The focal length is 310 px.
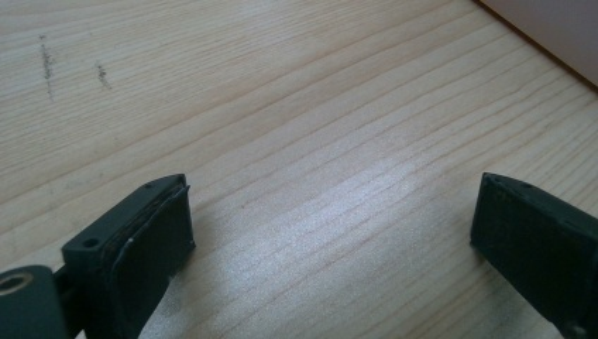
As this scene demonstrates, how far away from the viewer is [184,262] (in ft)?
0.330

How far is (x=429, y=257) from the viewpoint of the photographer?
0.102 m

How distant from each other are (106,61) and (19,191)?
0.065 metres

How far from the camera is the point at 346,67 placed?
13.6 centimetres

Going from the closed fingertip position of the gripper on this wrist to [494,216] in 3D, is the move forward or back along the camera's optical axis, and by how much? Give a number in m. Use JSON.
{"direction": "back", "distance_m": 0.034}

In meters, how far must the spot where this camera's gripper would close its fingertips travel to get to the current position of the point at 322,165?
0.009

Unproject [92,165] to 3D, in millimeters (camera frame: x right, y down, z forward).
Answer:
(-79, -1, 116)

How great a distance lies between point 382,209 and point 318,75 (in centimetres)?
6.5

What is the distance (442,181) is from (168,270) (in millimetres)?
96

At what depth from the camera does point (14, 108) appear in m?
0.127

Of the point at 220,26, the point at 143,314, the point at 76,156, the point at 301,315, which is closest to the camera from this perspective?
the point at 143,314

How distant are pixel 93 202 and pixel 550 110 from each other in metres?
0.183

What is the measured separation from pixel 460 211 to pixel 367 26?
0.095 meters

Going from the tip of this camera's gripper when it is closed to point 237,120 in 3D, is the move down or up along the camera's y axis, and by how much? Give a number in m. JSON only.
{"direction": "up", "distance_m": 0.027}

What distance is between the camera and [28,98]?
0.425 ft

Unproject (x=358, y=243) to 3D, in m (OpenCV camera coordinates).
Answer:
(0.020, 0.025, 0.104)

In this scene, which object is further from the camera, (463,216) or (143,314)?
(463,216)

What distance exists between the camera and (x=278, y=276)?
9.9 cm

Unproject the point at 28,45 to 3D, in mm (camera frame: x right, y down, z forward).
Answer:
(-127, -58, 142)

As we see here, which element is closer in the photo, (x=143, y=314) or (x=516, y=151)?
(x=143, y=314)

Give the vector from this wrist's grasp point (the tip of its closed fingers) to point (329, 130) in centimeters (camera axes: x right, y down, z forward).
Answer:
(0.2, -2.3, 0.9)

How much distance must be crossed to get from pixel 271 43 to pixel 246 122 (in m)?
0.045

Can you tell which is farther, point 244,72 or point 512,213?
point 244,72

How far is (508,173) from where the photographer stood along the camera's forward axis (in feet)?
0.377

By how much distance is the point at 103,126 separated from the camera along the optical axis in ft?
0.405

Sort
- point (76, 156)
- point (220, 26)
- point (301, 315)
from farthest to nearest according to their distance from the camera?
point (220, 26)
point (76, 156)
point (301, 315)

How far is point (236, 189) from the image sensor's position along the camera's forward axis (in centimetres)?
11.2
